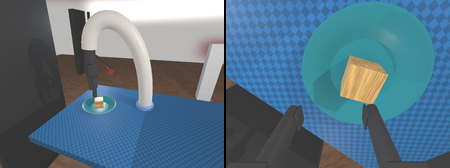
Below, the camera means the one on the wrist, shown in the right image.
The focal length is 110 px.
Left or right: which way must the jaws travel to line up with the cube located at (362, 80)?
That's right.

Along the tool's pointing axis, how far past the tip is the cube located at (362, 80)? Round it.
About 2cm, forward only.

